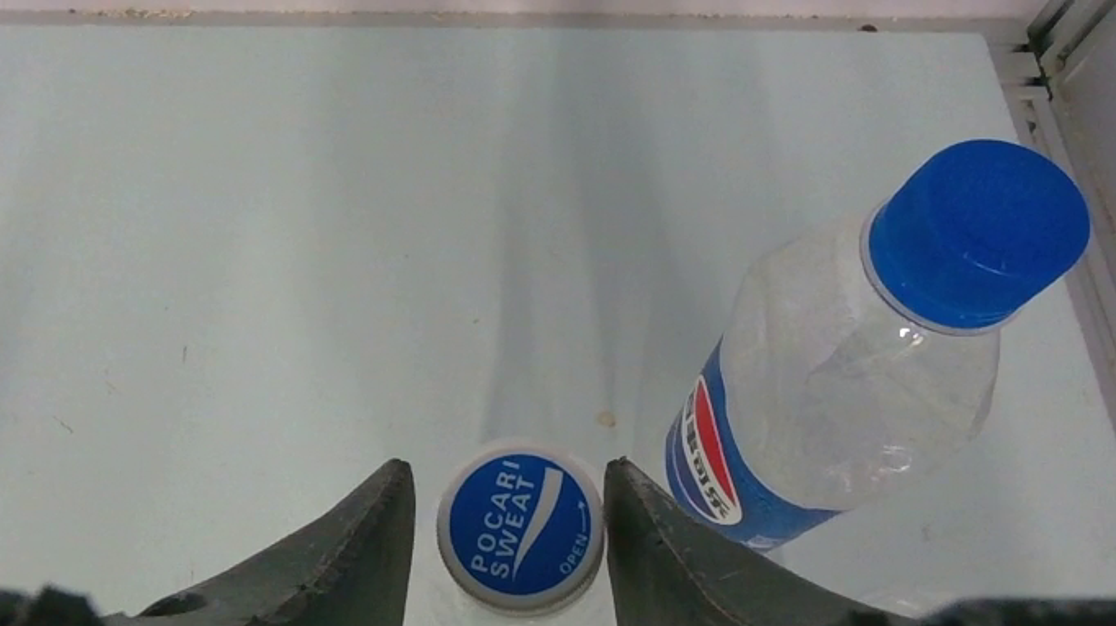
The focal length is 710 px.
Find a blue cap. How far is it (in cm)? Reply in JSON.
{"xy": [982, 228], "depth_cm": 12.0}
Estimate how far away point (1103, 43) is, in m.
0.451
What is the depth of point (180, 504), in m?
0.335
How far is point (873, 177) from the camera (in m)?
0.410
